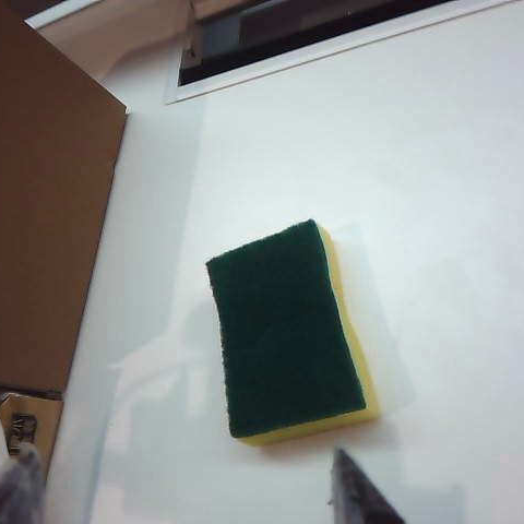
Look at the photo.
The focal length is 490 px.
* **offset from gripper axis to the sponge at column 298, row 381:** 1.5 inches to the right and 3.7 inches down
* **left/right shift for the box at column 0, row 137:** 5.7 inches to the left
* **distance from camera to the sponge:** 9.5 inches
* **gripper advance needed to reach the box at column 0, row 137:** 9.6 inches
